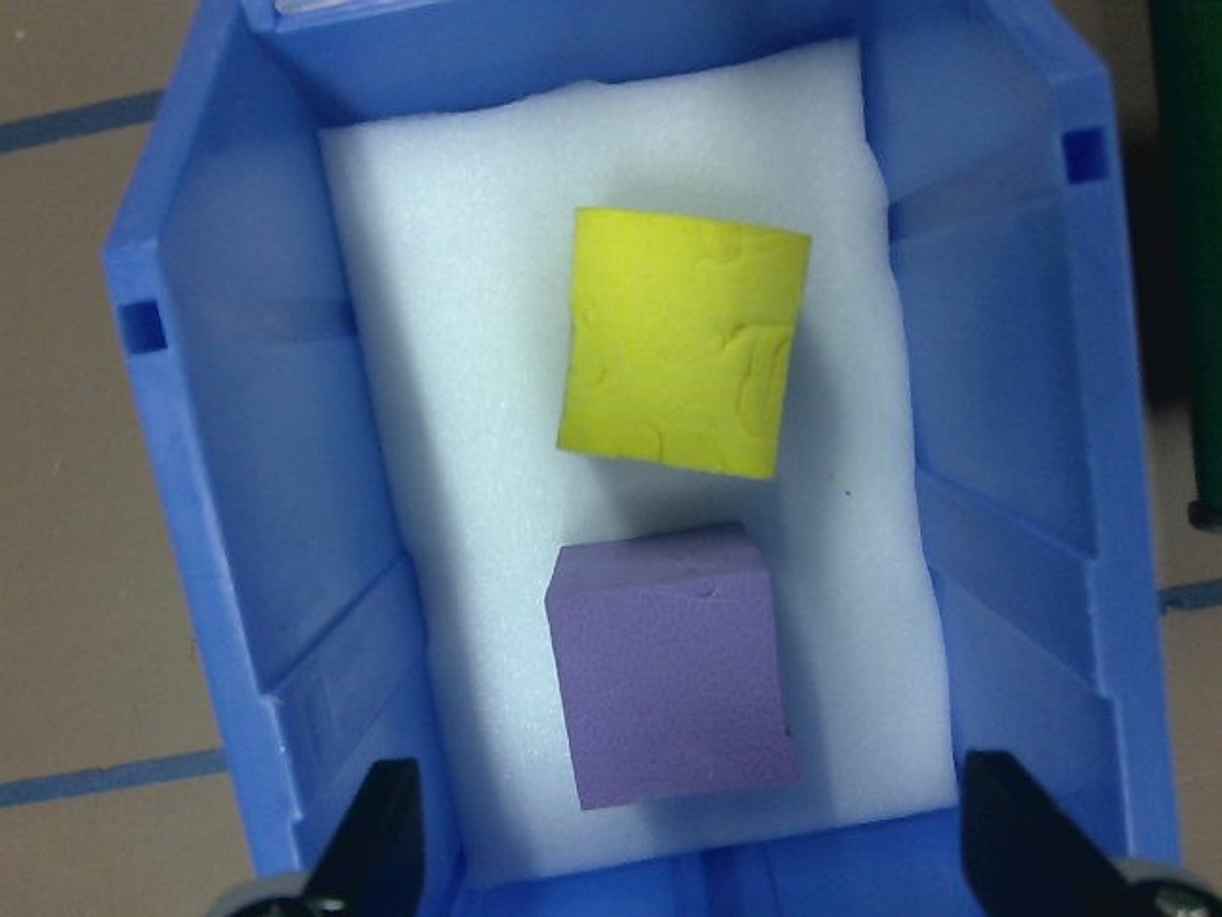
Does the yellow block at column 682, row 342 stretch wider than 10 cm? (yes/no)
No

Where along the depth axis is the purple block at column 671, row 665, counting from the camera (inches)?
Roughly 9.3 in from the viewpoint.

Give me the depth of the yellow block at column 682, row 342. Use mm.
It's 223 mm away.

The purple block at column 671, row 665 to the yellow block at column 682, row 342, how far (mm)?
I get 85 mm.

